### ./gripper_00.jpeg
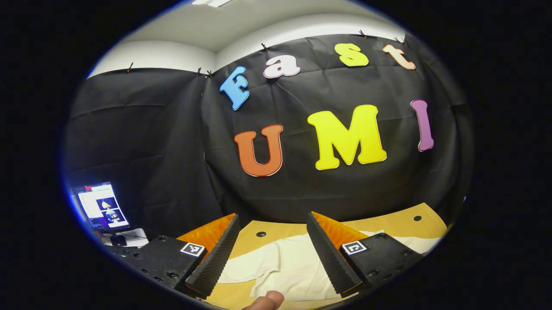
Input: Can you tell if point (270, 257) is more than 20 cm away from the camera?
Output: yes
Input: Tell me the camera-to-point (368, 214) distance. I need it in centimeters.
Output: 53.5
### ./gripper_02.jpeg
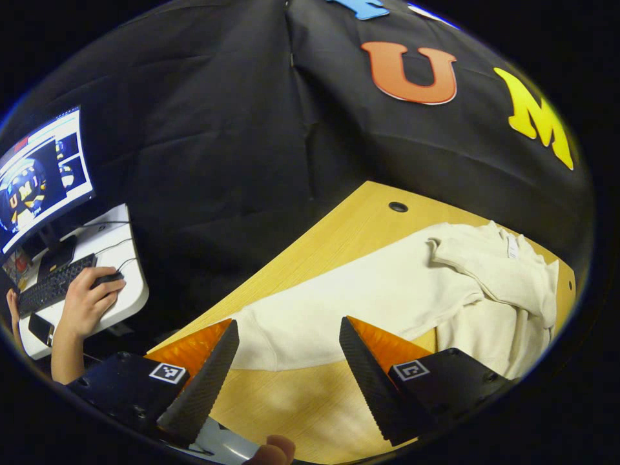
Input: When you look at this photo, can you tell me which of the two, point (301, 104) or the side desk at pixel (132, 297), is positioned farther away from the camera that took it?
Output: point (301, 104)
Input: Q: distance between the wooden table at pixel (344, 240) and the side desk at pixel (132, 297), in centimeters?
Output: 41.6
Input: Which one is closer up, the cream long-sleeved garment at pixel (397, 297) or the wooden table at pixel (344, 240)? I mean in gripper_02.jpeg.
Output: cream long-sleeved garment
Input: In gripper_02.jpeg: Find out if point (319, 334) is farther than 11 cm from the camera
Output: yes
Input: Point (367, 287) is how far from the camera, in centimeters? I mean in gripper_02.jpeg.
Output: 29.2
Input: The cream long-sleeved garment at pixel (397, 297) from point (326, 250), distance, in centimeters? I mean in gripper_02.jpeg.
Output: 16.0
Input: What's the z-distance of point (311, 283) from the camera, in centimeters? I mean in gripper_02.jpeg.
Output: 29.8
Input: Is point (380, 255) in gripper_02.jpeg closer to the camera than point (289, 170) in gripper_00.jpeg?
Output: yes
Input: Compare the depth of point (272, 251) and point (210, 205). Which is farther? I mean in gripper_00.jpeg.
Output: point (210, 205)
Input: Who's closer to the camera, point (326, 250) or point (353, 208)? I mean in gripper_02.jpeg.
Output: point (326, 250)
